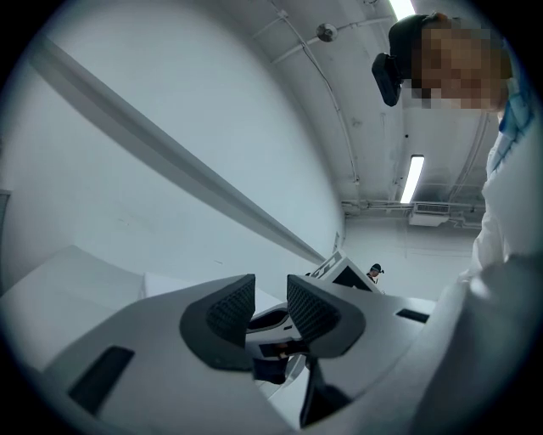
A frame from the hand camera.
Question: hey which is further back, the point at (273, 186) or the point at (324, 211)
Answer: point at (324, 211)

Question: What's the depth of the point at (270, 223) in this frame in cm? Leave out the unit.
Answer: 126

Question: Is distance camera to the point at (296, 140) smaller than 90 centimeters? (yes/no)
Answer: No.

